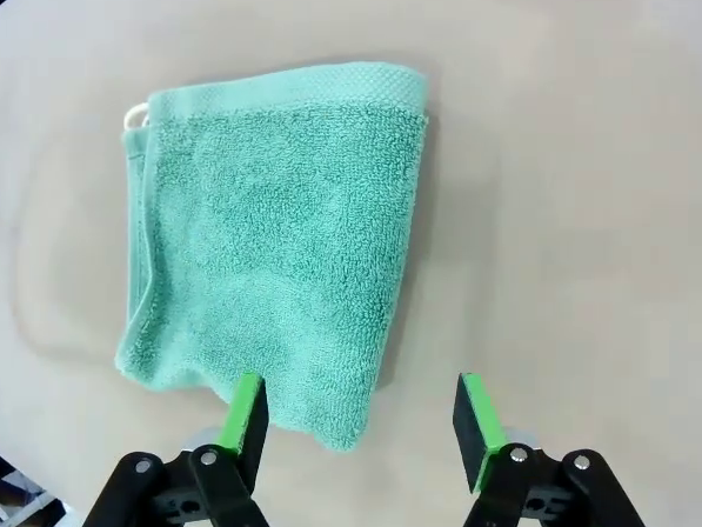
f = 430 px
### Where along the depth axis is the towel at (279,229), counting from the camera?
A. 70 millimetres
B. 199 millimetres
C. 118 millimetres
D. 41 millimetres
B. 199 millimetres

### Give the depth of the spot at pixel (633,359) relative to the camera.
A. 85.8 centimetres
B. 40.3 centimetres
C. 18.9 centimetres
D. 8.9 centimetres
C. 18.9 centimetres

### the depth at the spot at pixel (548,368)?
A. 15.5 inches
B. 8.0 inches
B. 8.0 inches

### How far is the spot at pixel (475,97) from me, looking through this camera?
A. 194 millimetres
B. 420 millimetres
A. 194 millimetres

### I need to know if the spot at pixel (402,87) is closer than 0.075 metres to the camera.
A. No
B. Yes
A. No

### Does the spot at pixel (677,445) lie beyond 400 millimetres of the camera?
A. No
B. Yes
A. No

